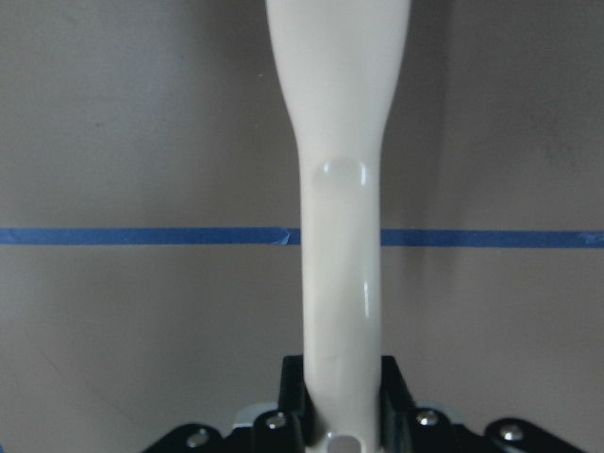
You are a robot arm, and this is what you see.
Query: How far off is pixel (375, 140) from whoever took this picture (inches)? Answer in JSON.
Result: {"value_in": 5}
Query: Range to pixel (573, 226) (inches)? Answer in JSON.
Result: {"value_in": 9}
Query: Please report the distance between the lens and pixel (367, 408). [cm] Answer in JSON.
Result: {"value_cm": 14}
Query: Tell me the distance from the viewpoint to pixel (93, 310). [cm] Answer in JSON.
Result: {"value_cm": 26}
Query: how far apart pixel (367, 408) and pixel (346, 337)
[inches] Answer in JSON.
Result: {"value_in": 1}
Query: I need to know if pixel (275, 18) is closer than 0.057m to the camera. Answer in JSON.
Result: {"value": false}
